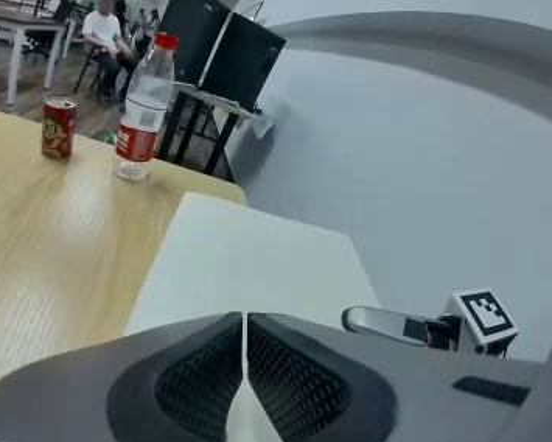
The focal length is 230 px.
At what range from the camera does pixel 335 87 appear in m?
1.166

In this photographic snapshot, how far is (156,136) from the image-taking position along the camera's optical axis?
1.032 feet

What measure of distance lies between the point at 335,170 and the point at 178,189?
2.753 ft

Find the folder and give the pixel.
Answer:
(257, 260)

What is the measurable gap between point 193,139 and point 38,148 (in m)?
2.457

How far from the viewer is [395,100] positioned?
845 mm

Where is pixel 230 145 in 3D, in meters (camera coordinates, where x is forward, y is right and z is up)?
(2.368, -0.469, 0.800)

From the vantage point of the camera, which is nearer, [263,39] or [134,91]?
[134,91]

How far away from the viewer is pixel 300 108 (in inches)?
55.70

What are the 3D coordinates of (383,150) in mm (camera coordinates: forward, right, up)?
(872, 426, 269)

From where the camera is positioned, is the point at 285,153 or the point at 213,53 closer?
the point at 213,53

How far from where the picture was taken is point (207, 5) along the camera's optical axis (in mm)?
797

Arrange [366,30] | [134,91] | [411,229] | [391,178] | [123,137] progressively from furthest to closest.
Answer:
[366,30] → [391,178] → [411,229] → [123,137] → [134,91]

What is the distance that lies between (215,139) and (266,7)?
1.733 metres

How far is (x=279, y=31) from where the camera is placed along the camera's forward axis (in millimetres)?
1883

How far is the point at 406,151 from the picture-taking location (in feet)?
2.583

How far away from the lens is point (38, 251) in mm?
173

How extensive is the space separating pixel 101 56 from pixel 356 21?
2.471m
